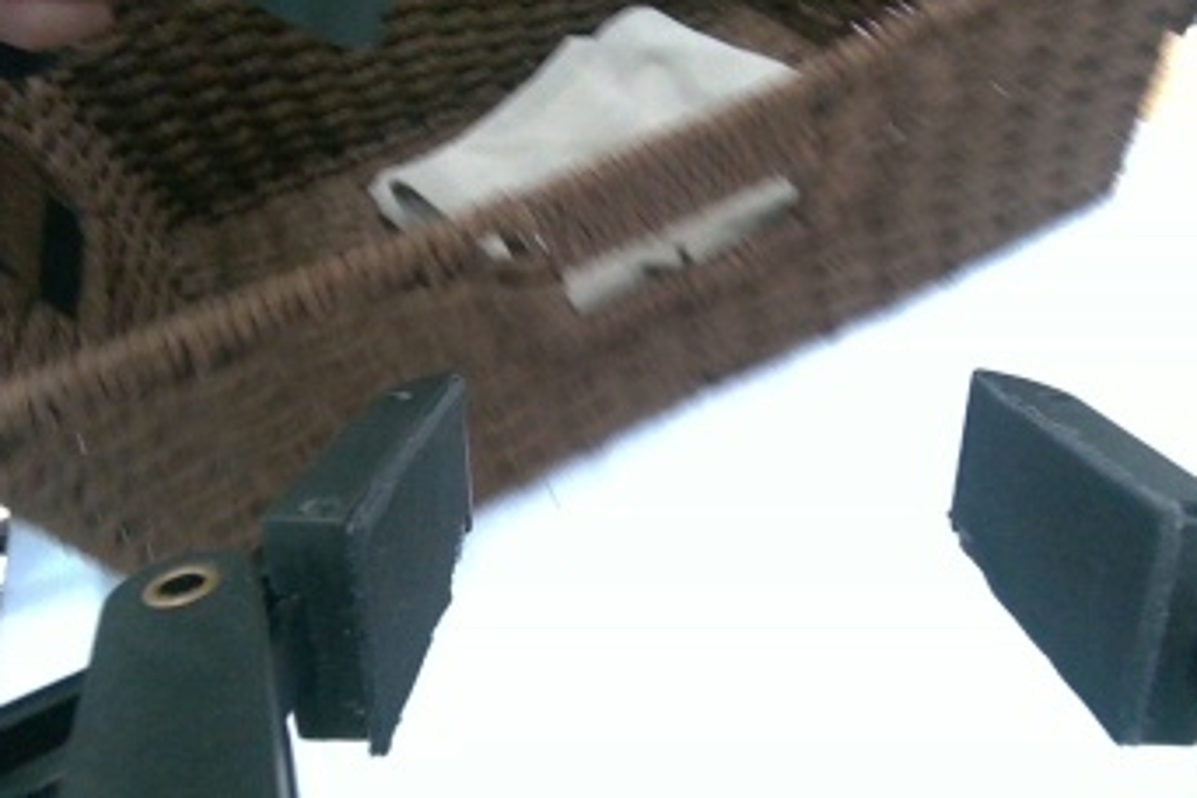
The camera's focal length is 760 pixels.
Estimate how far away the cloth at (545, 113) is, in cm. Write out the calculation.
True span ≈ 18.5 cm
Edge pixels: (374, 188), (717, 39)
Span in the image = √((717 - 374)² + (188 - 39)²) = 374 px
Distance from the camera = focal length × true span / span in the image = 760 × 18.5 / 374 = 37.6 cm
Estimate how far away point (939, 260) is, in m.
0.279
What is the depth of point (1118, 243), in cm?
28.9
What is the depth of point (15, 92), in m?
0.294
